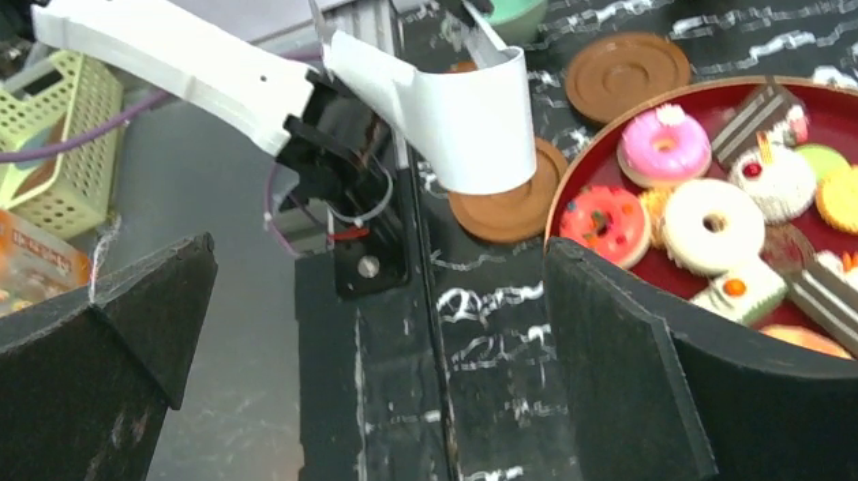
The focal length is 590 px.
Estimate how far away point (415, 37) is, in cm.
69.3
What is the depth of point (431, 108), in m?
0.120
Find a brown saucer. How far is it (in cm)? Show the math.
Location: (630, 68)
Opposite edges: (570, 98), (676, 45)
Size in the image = sqrt((676 - 570)^2 + (98 - 45)^2) = 119 px
Actual size: about 10.7 cm
Distance = focal length * actual size / size in the image = 590 * 10.7 / 119 = 53.1 cm
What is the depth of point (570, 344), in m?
0.125
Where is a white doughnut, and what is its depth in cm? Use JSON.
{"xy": [715, 220], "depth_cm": 42.4}
